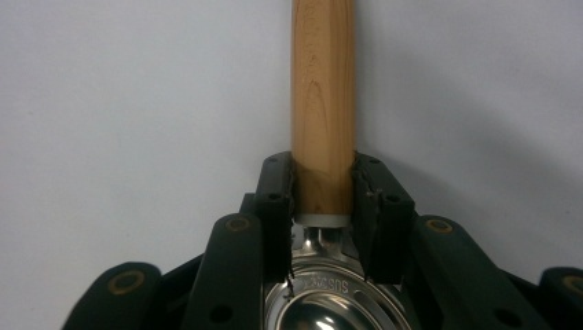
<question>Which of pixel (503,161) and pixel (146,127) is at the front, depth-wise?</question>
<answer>pixel (503,161)</answer>
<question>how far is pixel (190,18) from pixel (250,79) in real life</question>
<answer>around 3.9 cm</answer>
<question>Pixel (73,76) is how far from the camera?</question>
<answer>around 13.8 cm</answer>
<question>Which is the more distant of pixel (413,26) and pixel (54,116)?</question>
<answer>pixel (54,116)</answer>
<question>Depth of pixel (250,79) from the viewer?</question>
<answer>around 12.1 cm</answer>
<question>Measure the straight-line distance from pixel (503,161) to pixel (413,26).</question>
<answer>around 5.8 cm</answer>
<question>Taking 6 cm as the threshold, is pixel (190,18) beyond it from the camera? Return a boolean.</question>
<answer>true</answer>
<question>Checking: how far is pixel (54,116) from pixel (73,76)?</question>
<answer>around 2.1 cm</answer>
